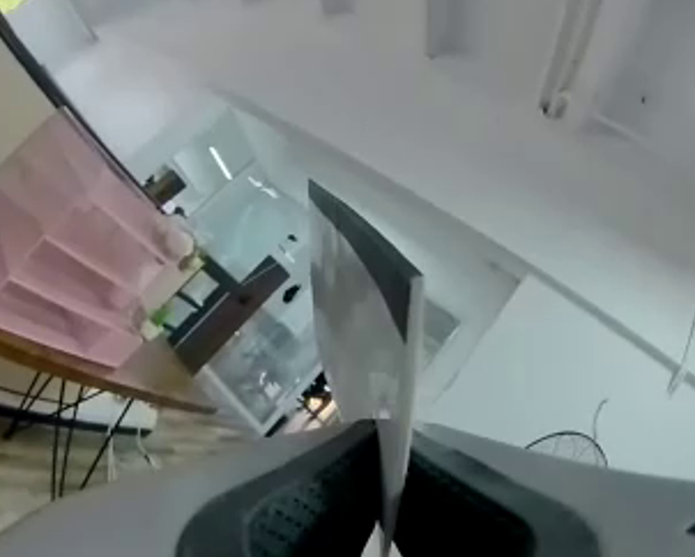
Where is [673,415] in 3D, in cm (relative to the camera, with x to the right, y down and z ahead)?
(173.0, 78.8, 137.3)

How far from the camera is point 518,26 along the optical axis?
6.700ft

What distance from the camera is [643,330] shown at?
1.546 meters

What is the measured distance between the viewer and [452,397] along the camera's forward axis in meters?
1.716

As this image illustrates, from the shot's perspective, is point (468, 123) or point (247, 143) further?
point (247, 143)

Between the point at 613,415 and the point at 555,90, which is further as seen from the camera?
the point at 555,90

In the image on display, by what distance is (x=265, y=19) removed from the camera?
3539 mm

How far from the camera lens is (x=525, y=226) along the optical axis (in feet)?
6.306

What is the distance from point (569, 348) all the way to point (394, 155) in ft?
5.446

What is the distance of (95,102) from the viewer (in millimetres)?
3901

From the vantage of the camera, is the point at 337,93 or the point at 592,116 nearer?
the point at 592,116

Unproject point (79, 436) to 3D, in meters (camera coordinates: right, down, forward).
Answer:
(-1.254, 0.747, 1.371)

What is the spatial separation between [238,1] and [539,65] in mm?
4021

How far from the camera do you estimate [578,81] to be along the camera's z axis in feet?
5.952

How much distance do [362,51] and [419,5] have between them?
27.59 inches

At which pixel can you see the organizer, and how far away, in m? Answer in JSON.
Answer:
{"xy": [58, 272], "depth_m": 0.481}

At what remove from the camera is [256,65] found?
10.252 ft

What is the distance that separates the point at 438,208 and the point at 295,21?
3029 mm
